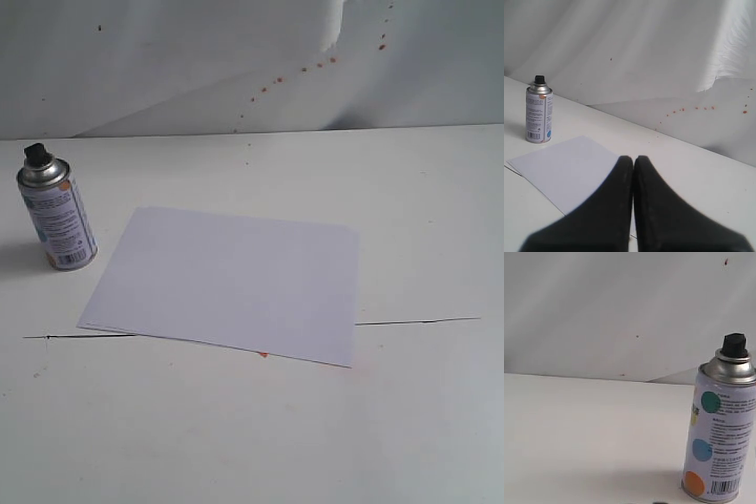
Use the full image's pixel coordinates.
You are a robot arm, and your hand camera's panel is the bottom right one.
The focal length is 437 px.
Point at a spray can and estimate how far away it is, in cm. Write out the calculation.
Position in the image: (721, 438)
Endpoints: (711, 503), (735, 333)
Size in the image = √((735 - 711)² + (503 - 333)²) = 172 px
Physical size ≈ 16.6 cm
Distance = focal length × physical size / size in the image = 437 × 16.6 / 172 = 42.2 cm
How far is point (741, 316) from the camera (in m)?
0.637
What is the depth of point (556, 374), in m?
0.698
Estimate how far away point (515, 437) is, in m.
0.527
